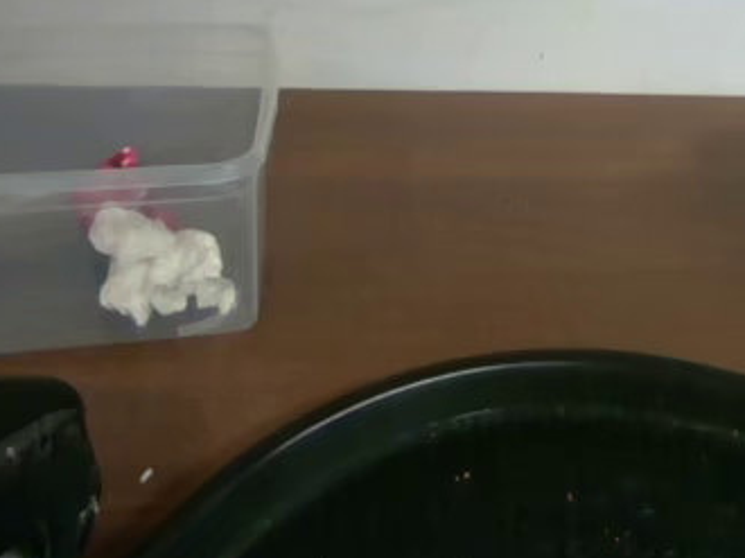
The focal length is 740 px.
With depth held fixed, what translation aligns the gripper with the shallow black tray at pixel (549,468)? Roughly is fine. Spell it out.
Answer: right: four centimetres / down: sixteen centimetres
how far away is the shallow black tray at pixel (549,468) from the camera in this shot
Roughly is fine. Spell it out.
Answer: twenty-nine centimetres
